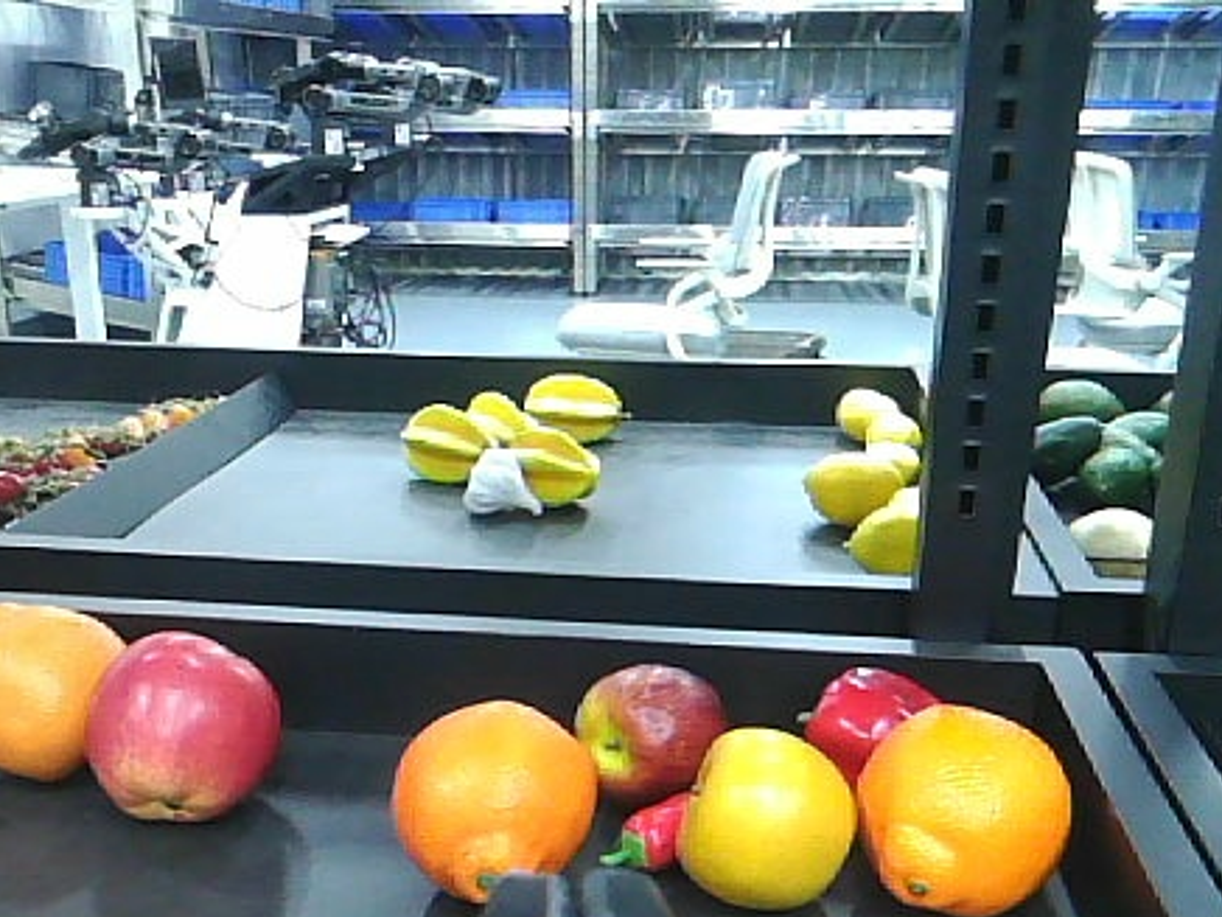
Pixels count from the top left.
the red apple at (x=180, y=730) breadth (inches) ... 3.6
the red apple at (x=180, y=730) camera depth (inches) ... 26.4
